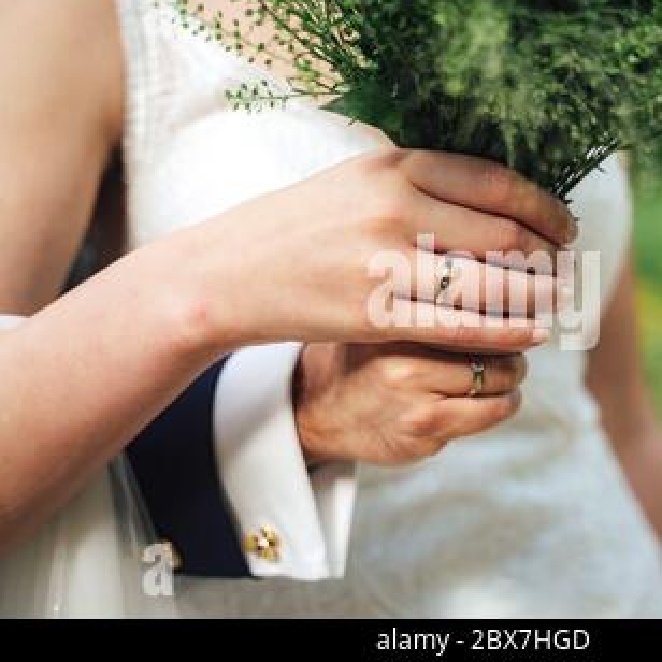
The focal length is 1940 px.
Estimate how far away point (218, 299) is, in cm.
69.1
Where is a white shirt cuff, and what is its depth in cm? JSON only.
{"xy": [278, 469], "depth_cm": 76.8}
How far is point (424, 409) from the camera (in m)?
0.72
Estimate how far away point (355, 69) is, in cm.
65.9
